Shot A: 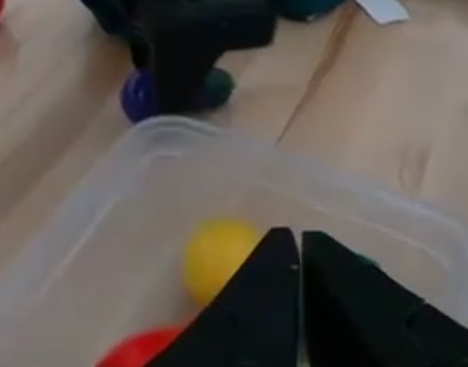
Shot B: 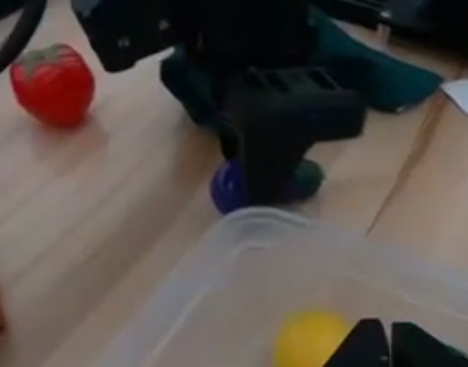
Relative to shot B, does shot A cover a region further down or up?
Down
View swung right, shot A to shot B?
No
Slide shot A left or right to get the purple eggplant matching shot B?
Right
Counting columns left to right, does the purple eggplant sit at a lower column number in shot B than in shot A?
No
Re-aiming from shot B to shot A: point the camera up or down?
Down
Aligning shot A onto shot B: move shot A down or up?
Down
